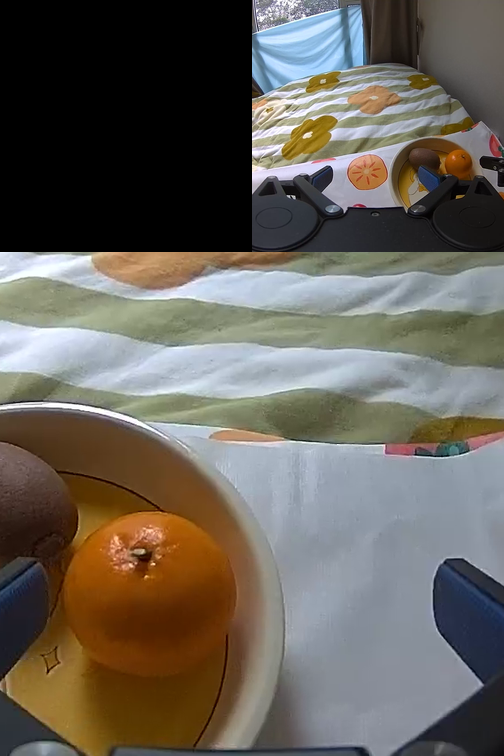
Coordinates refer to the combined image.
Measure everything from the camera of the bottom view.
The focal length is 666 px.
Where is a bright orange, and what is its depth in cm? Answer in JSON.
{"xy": [149, 591], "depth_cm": 20.8}
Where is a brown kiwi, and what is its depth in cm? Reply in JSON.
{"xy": [10, 500], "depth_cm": 24.7}
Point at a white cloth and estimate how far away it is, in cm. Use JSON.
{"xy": [368, 521], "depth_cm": 29.3}
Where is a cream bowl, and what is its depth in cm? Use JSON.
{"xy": [262, 575], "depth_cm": 23.4}
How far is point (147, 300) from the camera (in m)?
0.688
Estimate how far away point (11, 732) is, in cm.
6.2
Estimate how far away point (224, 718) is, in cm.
21.2
